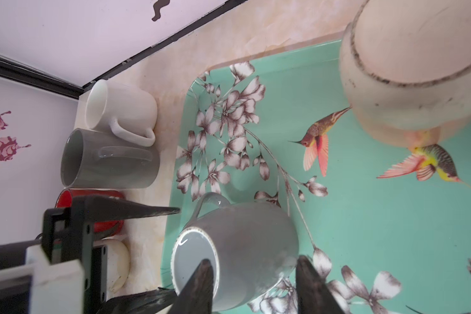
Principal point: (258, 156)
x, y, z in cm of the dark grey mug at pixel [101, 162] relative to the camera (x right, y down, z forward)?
(-21.5, 1.8, 30.2)
